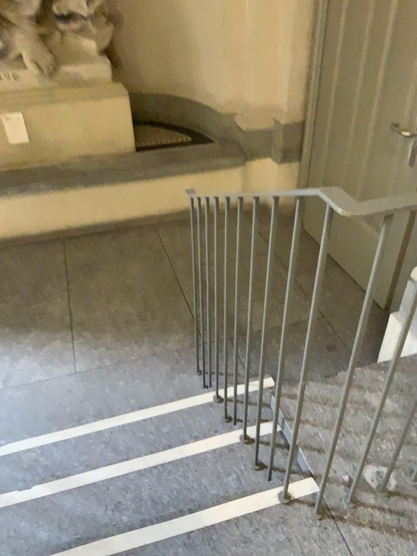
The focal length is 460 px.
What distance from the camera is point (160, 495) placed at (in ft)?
5.10

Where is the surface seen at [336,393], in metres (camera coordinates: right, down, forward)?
(0.48, 0.44, 1.74)

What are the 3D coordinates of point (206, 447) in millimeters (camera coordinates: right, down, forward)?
(-11, 626, 1694)

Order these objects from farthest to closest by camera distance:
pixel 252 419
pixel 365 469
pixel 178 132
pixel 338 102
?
pixel 178 132
pixel 338 102
pixel 252 419
pixel 365 469

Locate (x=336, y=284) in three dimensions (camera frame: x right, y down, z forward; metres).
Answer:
(0.81, 0.05, 2.96)

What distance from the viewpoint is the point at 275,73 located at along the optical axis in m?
3.28

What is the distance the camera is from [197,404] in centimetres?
209

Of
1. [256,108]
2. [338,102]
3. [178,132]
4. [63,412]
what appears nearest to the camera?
[63,412]

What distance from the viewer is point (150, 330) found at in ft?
8.81

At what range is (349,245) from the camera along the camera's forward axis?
3.07 metres

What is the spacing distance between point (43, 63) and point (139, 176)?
3.22ft

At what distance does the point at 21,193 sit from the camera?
323cm

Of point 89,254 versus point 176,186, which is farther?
point 176,186

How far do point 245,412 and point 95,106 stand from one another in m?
2.44

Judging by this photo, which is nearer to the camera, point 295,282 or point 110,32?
point 295,282

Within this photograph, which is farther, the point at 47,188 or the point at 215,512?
the point at 47,188

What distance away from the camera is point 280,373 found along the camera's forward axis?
137cm

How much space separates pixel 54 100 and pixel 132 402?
86.1 inches

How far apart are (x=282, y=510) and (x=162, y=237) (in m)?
2.46

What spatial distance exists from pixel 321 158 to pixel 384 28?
3.11 feet

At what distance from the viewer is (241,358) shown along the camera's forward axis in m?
2.24

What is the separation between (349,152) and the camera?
2795 millimetres

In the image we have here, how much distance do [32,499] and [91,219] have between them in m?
2.35
